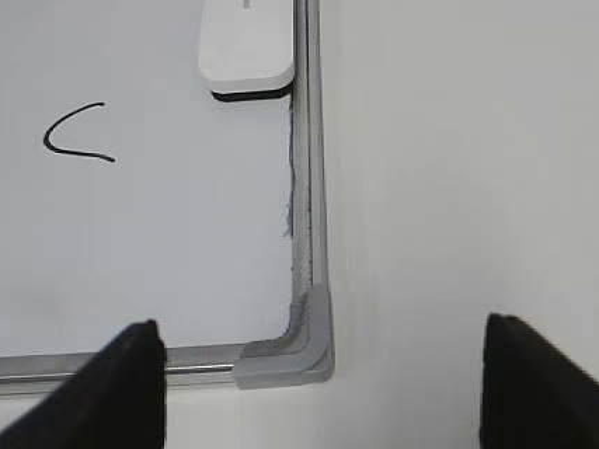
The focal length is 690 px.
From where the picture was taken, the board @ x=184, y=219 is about 40.1 cm away.
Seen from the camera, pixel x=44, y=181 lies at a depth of 43.1 cm.
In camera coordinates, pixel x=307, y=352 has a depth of 33.4 cm.
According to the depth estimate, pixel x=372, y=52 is 47.4 cm from the camera.
